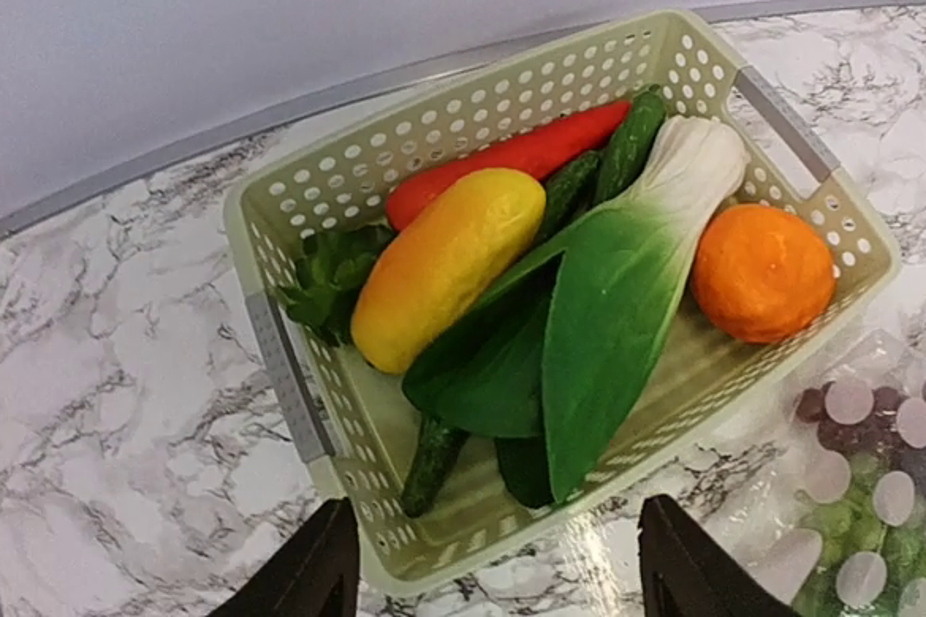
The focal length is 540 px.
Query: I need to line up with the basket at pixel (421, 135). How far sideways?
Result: left 4.1 cm
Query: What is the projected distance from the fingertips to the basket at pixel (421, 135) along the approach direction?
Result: about 22.5 cm
